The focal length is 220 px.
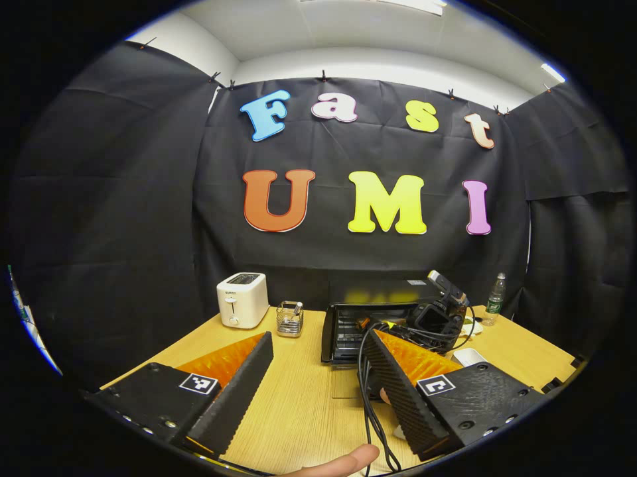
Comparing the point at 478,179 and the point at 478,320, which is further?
the point at 478,179

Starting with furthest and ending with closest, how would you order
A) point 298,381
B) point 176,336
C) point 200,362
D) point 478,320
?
point 176,336
point 478,320
point 298,381
point 200,362

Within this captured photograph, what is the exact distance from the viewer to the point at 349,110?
812 millimetres

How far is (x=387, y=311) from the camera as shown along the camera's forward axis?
0.392m

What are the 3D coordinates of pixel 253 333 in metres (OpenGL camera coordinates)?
(-0.192, -0.312, -0.537)

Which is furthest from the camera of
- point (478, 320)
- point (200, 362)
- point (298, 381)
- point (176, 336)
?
point (176, 336)

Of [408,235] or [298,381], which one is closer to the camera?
[298,381]

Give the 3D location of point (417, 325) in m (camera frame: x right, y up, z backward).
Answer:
(0.181, -0.181, -0.326)

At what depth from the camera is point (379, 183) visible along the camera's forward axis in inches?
32.01

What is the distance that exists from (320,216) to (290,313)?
1.411 feet

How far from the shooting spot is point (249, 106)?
0.813m

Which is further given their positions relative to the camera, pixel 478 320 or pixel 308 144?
pixel 308 144

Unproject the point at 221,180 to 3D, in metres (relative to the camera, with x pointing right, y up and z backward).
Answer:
(-0.420, 0.287, -0.822)

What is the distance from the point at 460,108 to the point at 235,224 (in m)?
1.401

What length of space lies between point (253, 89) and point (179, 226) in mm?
866

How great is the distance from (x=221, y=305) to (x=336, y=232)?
1.670 ft

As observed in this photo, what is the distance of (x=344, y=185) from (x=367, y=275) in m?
0.415

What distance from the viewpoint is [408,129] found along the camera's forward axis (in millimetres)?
807

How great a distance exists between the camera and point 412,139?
808mm

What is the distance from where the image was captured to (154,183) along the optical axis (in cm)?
62.5

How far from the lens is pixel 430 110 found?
79.7 centimetres

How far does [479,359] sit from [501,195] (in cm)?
94.3

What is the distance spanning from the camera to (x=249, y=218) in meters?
0.824
